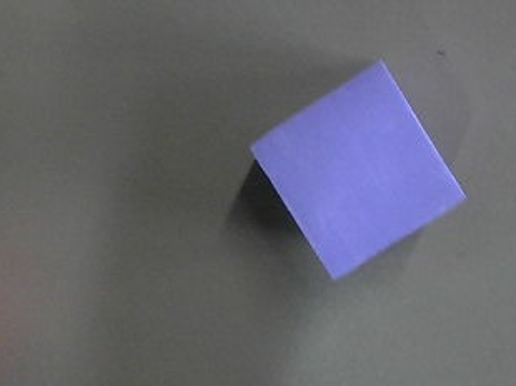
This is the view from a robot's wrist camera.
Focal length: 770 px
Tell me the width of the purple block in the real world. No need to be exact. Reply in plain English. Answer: About 6 centimetres.
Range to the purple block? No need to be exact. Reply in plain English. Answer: It's 29 centimetres away.
